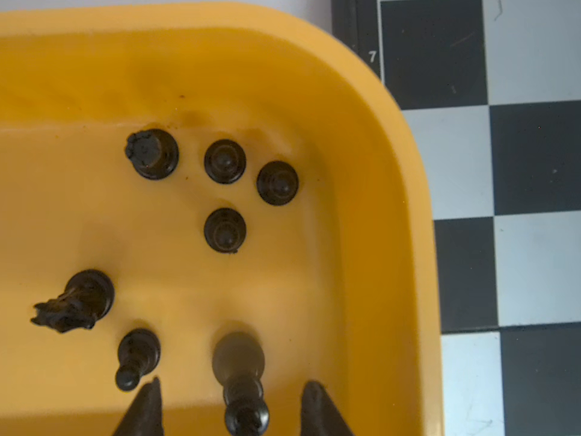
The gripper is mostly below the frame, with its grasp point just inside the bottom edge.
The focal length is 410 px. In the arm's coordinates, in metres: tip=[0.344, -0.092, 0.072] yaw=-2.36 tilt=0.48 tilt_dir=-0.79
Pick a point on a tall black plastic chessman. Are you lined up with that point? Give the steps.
Tall black plastic chessman: at (238, 370)
Going straight down, the gripper lands at: (228, 323)
Offset right in the image ≈ 0.004 m
Offset up in the image ≈ -0.011 m
Image right, in the arm's axes = (cos(yaw), sin(yaw)) = (cos(-2.36), sin(-2.36)) = (-0.710, -0.704)
Image up, in the arm's axes = (-sin(yaw), cos(yaw)) = (0.704, -0.710)
Move = offset right × image right + offset up × image up = 0.004 × (-0.710, -0.704) + (-0.011) × (0.704, -0.710) = (-0.011, 0.005) m
Goal = tip + move = (0.344, -0.092) + (-0.011, 0.005) = (0.333, -0.087) m
Length of the move = √((-0.011)² + 0.005²) = 0.012 m
Lined up (within 0.02 m)? 0.012 < 0.02, so yes
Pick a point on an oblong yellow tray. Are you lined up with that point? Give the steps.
Oblong yellow tray: at (35, 37)
Going straight down, the gripper lands at: (228, 323)
Offset right in the image ≈ -0.046 m
Offset up in the image ≈ 0.080 m
Image right, in the arm's axes = (cos(yaw), sin(yaw)) = (cos(-2.36), sin(-2.36)) = (-0.710, -0.704)
Image up, in the arm's axes = (-sin(yaw), cos(yaw)) = (0.704, -0.710)
Move = offset right × image right + offset up × image up = -0.046 × (-0.710, -0.704) + 0.080 × (0.704, -0.710) = (0.089, -0.024) m
Goal = tip + move = (0.344, -0.092) + (0.089, -0.024) = (0.433, -0.116) m
Length of the move = √(0.089² + (-0.024)²) = 0.092 m
Lined up (within 0.02 m)? 0.092 ≥ 0.02, so no
